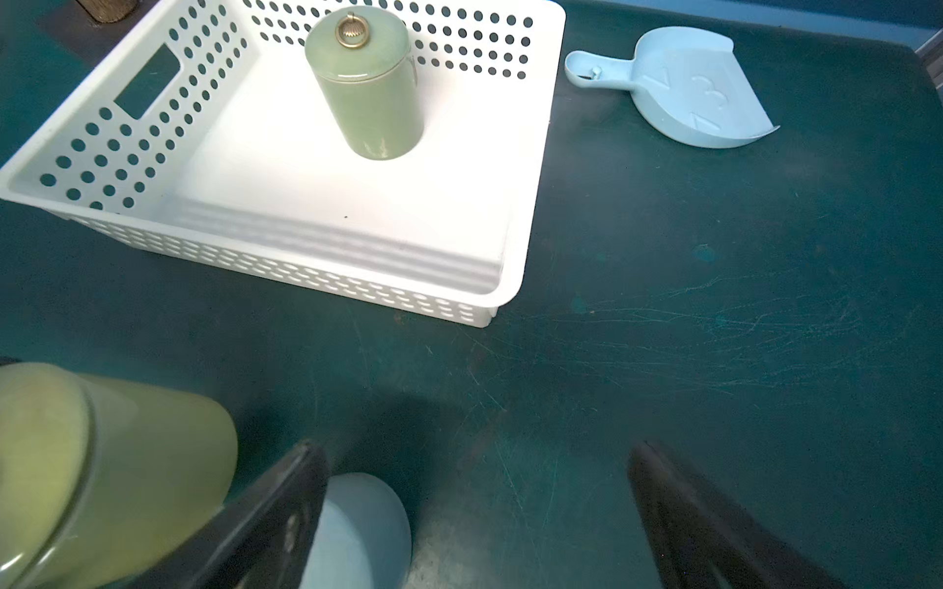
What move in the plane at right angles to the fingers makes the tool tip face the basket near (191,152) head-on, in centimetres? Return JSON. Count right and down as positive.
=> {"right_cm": -27.4, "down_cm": -4.9}
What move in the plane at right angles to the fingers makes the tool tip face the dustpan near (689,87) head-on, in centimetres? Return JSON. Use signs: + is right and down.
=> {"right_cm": 22.3, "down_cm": -10.3}
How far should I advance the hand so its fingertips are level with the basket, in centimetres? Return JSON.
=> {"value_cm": 26.9}
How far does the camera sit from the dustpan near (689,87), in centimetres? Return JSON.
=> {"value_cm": 34.9}
